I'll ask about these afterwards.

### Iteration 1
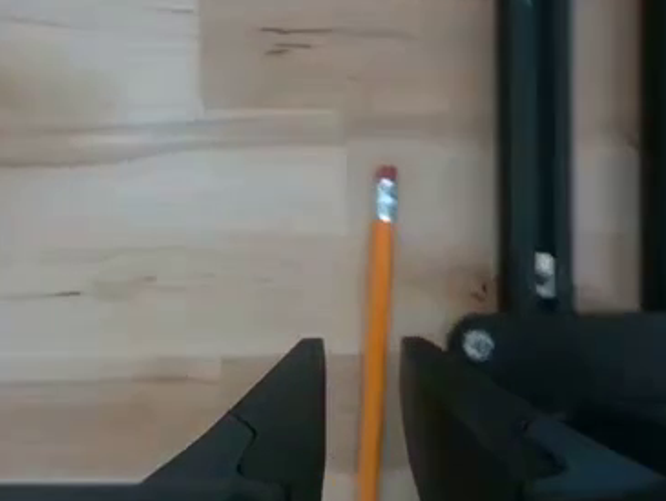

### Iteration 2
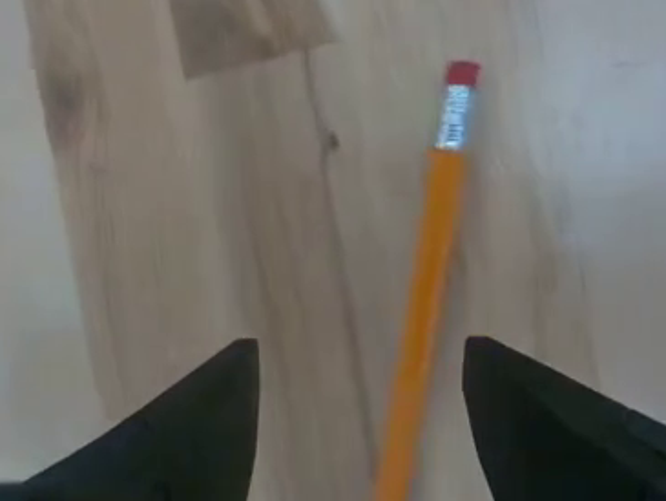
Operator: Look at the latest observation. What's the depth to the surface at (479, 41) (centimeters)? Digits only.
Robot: 13.8
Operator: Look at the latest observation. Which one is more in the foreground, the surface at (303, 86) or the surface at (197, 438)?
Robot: surface at (197, 438)
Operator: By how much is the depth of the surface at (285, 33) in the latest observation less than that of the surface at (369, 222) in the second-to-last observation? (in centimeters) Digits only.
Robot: 7.6
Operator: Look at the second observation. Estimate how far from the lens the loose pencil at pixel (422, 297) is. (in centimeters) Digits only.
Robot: 14.2
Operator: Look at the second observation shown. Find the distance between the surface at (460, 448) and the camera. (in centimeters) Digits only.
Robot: 14.6
